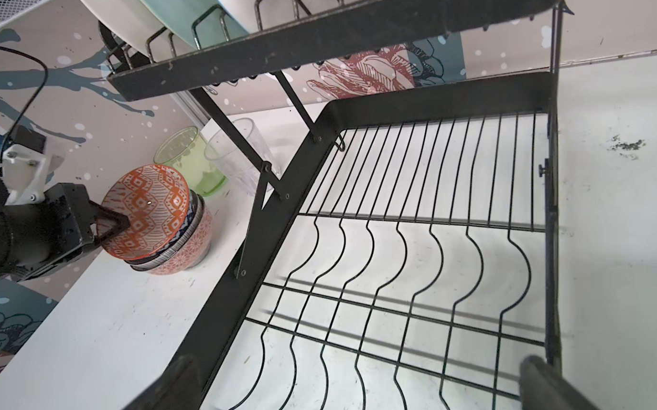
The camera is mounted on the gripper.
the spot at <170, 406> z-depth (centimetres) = 8.6
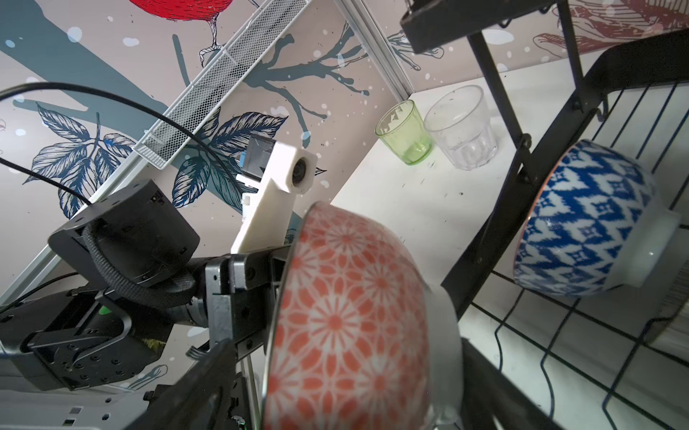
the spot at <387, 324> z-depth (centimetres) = 6.4
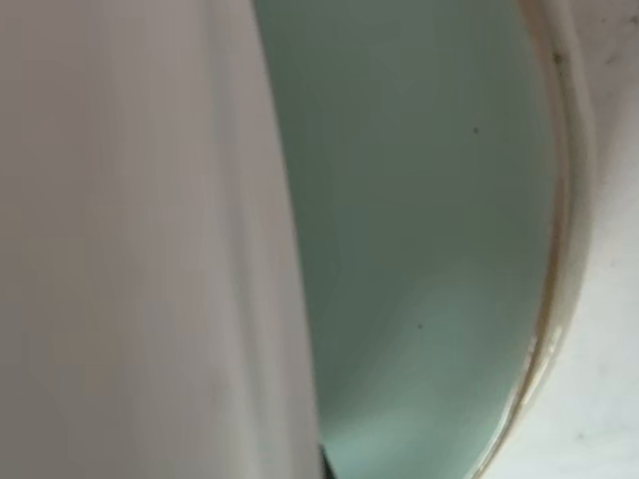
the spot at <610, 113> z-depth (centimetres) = 14.2
